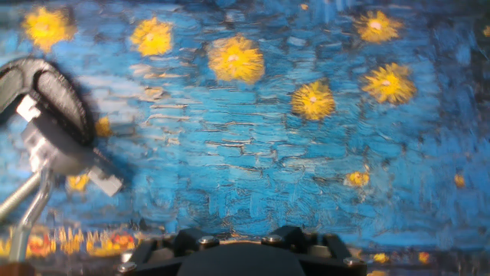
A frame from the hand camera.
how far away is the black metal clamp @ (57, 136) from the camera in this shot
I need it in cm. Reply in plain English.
36.1 cm, roughly.
